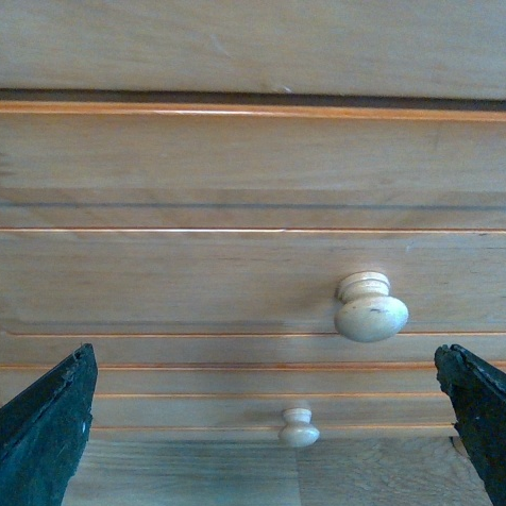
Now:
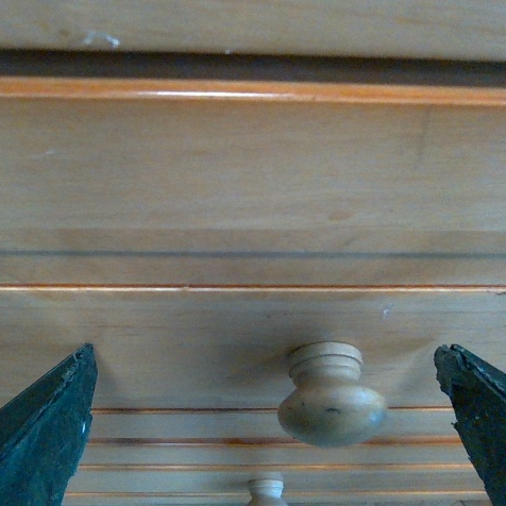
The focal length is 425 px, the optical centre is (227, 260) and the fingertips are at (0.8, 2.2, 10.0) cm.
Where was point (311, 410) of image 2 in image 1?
[359, 311]
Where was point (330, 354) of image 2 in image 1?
[368, 279]
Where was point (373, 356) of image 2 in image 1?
[396, 283]
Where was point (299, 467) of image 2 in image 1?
[325, 395]
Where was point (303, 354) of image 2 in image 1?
[349, 280]
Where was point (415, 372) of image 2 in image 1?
[424, 298]
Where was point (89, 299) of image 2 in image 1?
[221, 238]
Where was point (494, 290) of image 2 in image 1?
[478, 232]
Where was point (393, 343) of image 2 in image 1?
[411, 274]
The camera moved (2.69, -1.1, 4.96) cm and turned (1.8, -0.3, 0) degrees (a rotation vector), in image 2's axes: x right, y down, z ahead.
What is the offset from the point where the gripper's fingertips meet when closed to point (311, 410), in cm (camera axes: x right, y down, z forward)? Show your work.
In image 1: (359, 311)
Lens distortion: small
Without the rotation = (359, 311) rotated by (-1.8, 0.3, 0) degrees = (362, 325)
Parallax in y = 325 - 410 = -85 px
Pixels from centre = 325 - 260 = 65 px
Depth = (focal length * move down - pixels from centre * move ahead) / parallax = (425 * (-1.1) - 65 * 4.96) / (-85) = (-467.5 - 322.4) / (-85) = -789.9 / (-85) = 9.3 cm
Right of the camera = (x - centre x) * depth / focal length = (311 - 227) * 9.3 / 425 = 1.8 cm
Down from the camera = (y - centre y) * depth / focal length = (410 - 260) * 9.3 / 425 = 3.3 cm
Offset = (right, down, depth) - fingertips = (1.8, 3.3, 9.3) - (0.8, 2.2, 10.0) = (1.0, 1.1, -0.7) cm
Between the fingers? yes
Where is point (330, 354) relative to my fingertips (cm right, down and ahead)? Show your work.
In image 1: (368, 279)
Lens distortion: small
Without the rotation = (368, 279) rotated by (-1.8, 0.3, 0) degrees = (371, 292)
Parallax in y = 292 - 354 = -62 px
Pixels from centre = 292 - 260 = 32 px
Depth = (focal length * move down - pixels from centre * move ahead) / parallax = (425 * (-1.1) - 32 * 4.96) / (-62) = (-467.5 - 158.72) / (-62) = -626.22 / (-62) = 10.1 cm
Right of the camera = (x - centre x) * depth / focal length = (330 - 227) * 10.1 / 425 = 2.4 cm
Down from the camera = (y - centre y) * depth / focal length = (354 - 260) * 10.1 / 425 = 2.2 cm
Offset = (right, down, depth) - fingertips = (2.4, 2.2, 10.1) - (0.8, 2.2, 10.0) = (1.6, 0.0, 0.1) cm
Between the fingers? yes
